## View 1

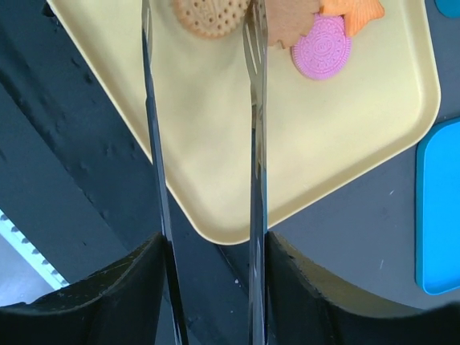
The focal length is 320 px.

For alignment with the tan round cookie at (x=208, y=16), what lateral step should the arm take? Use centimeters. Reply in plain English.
Seen from the wrist camera, the tan round cookie at (x=208, y=16) is offset from the fingertips by 0.5 cm left.

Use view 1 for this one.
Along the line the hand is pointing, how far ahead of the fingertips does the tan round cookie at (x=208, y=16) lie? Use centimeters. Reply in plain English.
The forward offset of the tan round cookie at (x=208, y=16) from the gripper's fingertips along the approach axis is 12.3 cm.

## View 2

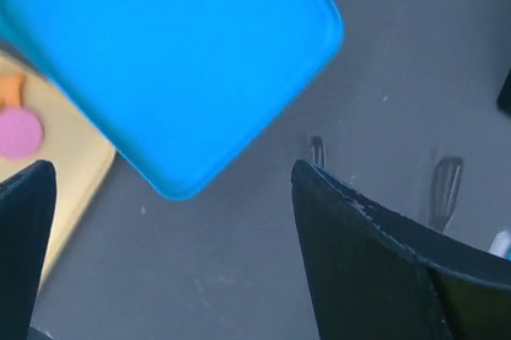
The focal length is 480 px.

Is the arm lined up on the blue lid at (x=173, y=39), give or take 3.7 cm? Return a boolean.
False

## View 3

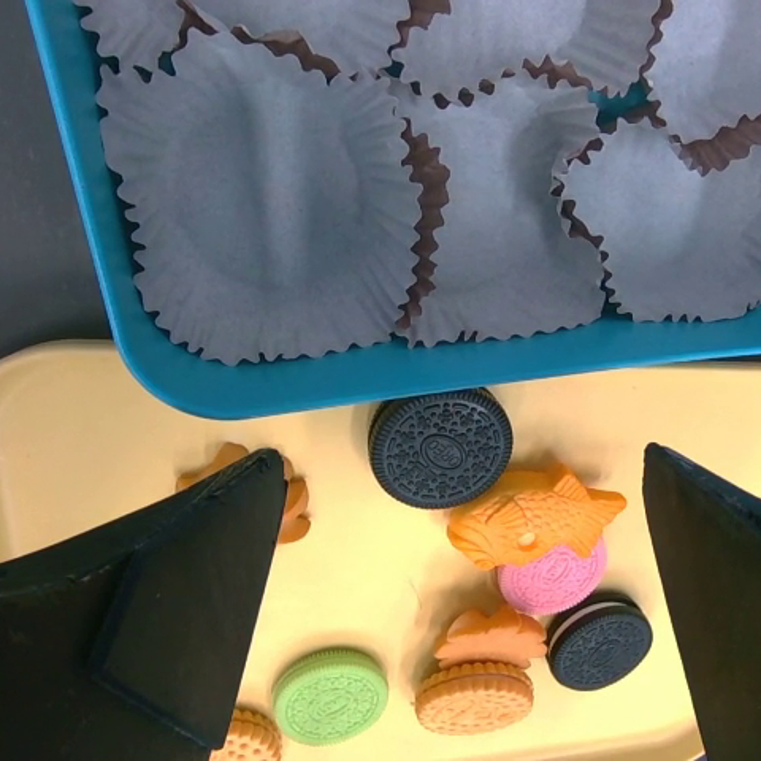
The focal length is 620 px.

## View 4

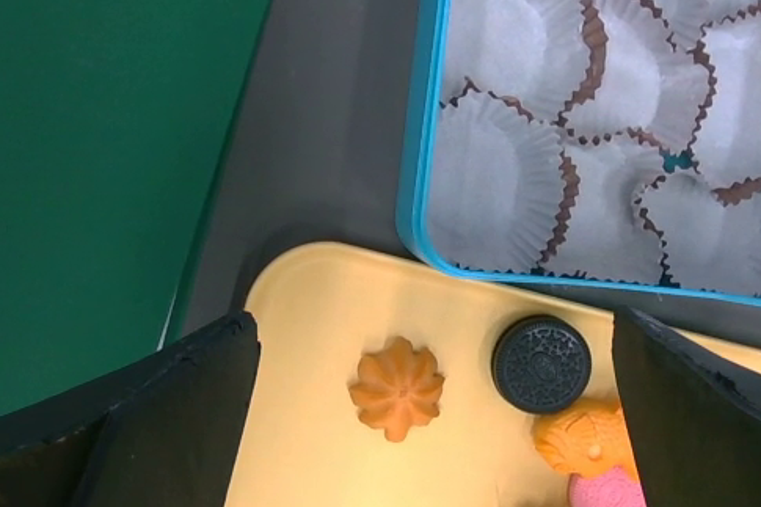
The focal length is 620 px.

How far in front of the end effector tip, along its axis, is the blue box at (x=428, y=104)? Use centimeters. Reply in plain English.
Looking down the gripper's axis, the fingertips are behind the blue box at (x=428, y=104) by 10.1 cm.

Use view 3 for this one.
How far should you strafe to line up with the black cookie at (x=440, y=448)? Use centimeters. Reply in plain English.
Measured sideways from the fingers, the position of the black cookie at (x=440, y=448) is 0.7 cm left.

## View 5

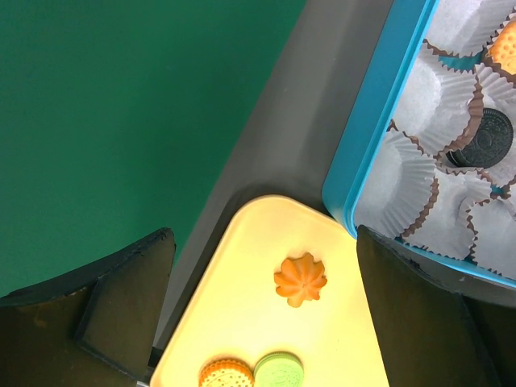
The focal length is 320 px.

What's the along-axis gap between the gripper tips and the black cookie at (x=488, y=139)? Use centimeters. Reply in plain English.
Along where the gripper points, the separation between its tips and the black cookie at (x=488, y=139) is 9.5 cm.

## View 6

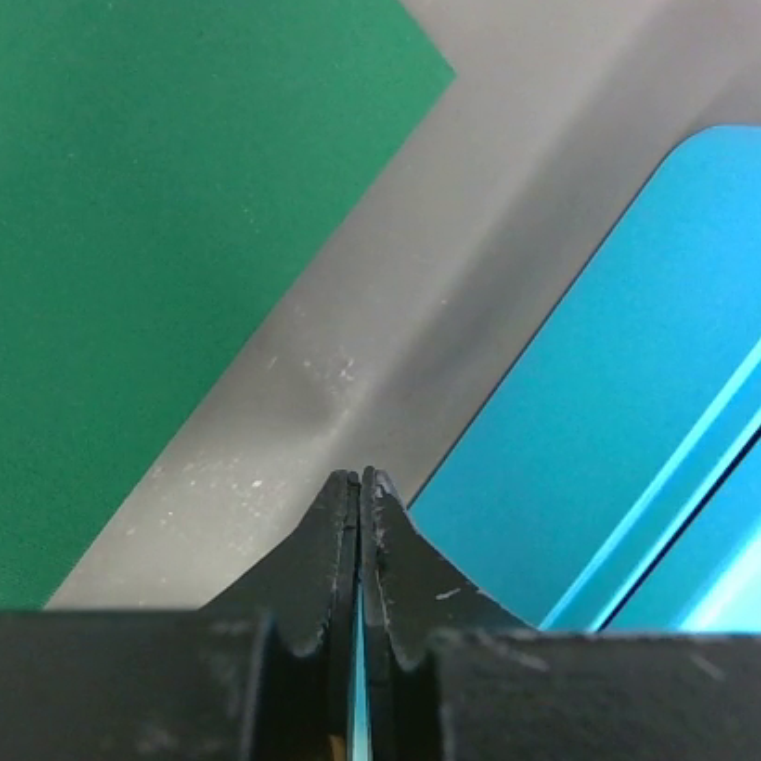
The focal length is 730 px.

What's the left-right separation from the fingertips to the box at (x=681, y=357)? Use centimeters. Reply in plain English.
I need to move sideways to line up with the box at (x=681, y=357), and the move is 6.1 cm right.

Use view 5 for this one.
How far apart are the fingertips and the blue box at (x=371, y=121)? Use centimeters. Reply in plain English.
From the fingertips, the distance to the blue box at (x=371, y=121) comes to 10.1 cm.

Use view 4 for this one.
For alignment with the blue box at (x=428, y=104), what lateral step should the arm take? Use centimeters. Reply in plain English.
Relative to the jaws, the side-to-side position of the blue box at (x=428, y=104) is 0.2 cm left.

